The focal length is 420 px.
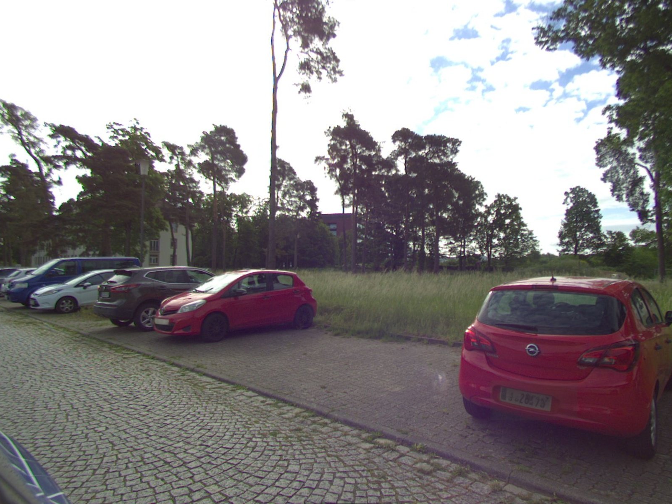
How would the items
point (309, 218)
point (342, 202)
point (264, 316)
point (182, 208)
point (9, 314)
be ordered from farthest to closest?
point (182, 208) > point (309, 218) > point (342, 202) > point (9, 314) > point (264, 316)

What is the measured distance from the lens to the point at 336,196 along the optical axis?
187ft

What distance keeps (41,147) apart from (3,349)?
52146 millimetres

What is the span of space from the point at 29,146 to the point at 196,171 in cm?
2388

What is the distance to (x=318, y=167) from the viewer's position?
66907 millimetres

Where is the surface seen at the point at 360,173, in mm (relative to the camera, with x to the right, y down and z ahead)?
(2902, -8831, 48446)

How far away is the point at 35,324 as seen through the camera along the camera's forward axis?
12473 mm

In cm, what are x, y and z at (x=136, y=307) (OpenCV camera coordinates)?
(-483, 130, 1037)

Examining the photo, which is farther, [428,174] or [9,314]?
[428,174]

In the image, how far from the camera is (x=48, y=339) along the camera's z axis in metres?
9.52

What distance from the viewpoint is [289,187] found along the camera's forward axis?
259 ft

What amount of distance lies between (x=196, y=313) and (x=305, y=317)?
288 centimetres

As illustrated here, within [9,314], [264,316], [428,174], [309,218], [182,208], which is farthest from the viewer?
[182,208]

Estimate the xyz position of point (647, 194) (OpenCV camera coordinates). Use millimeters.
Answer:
(30029, -5358, 39101)

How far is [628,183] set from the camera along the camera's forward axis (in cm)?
4093

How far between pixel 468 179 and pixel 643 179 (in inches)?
690

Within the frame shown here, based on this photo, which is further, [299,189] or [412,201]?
[299,189]

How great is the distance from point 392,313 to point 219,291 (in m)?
4.11

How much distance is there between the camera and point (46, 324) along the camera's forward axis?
12.3 meters

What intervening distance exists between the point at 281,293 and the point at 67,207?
37.7 meters

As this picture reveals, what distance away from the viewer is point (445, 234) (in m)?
60.6

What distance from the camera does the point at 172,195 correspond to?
78.6 metres

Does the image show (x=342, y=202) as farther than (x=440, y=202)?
Yes
